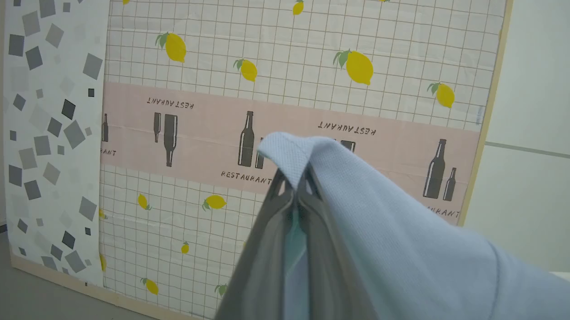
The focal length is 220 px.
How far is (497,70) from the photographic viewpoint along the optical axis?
62.7 cm

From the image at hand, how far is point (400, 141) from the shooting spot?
0.670 meters

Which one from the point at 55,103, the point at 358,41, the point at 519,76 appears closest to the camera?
the point at 358,41

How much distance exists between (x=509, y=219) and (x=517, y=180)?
154 mm

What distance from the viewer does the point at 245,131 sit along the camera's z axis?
72.1 centimetres

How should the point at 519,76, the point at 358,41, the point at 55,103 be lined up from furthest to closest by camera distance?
the point at 55,103
the point at 519,76
the point at 358,41

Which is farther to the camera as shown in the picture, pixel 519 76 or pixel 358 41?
pixel 519 76

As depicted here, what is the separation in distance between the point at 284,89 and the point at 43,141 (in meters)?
0.985

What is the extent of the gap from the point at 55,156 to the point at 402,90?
51.04 inches

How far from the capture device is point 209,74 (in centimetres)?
70.9

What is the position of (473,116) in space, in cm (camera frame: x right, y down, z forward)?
(56.7, -13.1, 63.8)

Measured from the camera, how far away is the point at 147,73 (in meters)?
0.734

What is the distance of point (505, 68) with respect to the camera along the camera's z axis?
27.86 inches

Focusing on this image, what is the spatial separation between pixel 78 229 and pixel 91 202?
0.495 feet

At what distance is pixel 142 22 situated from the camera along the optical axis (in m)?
0.708

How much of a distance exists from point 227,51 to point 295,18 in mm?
234

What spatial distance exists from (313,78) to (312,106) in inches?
3.35

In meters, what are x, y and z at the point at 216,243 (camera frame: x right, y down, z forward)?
(-0.244, 0.297, 0.795)

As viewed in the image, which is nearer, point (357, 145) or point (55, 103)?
point (357, 145)

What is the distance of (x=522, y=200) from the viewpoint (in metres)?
0.781

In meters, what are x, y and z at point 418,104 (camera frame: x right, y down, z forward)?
(0.405, -0.170, 0.652)

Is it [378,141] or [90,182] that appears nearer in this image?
[378,141]

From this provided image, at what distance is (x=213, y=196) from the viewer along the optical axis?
2.522 feet
